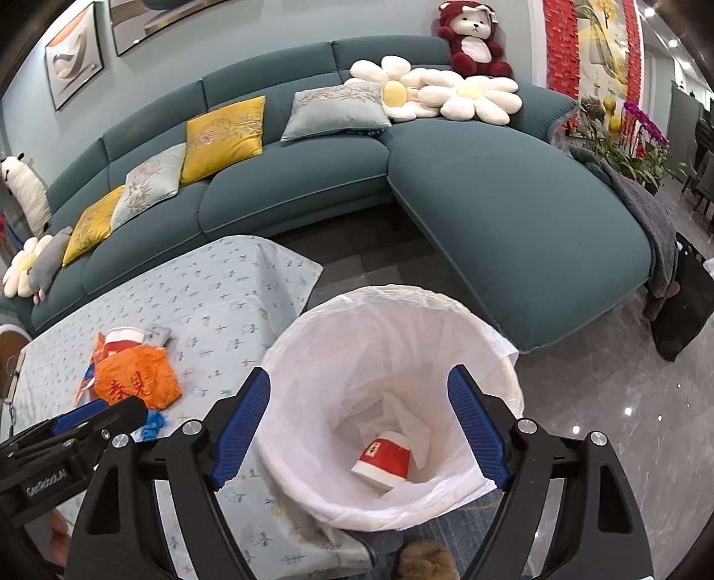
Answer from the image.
Say the depth of the white-lined bin @ (393, 410).
43.0 cm

Compute the depth of the teal corner sofa @ (512, 209) in camera coordinates.
49.6 cm

distance from the teal corner sofa @ (512, 209) to the white-lined bin @ (393, 410)?
46.3 cm

Taking point (572, 355) as the closer one, how much farther is point (207, 131)?
25.6 cm

What distance separates point (521, 239) from point (572, 355)?
51.8 cm

Say the depth of point (308, 87).
106.7 cm

Distance of point (318, 243) from the lens?
116.9 cm

I'd like the distance from the camera to point (271, 303).
41.3 cm

